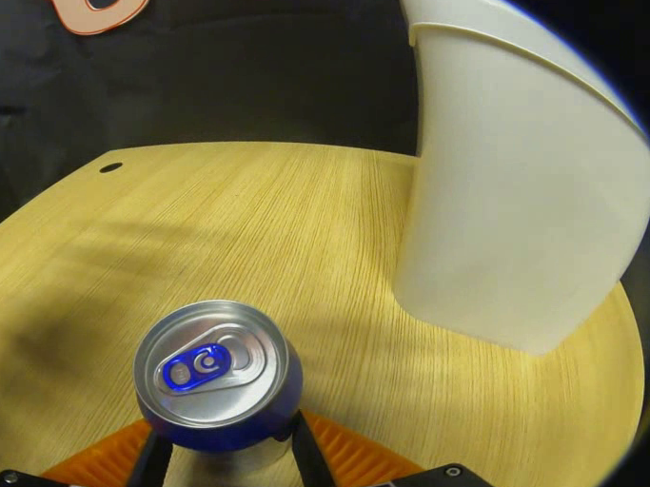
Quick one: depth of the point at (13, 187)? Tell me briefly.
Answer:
Close to 19.0 inches.
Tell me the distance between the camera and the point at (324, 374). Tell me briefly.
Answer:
Close to 6.7 inches.
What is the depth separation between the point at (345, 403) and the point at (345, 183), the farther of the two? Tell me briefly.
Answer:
It's 9.6 inches deeper.
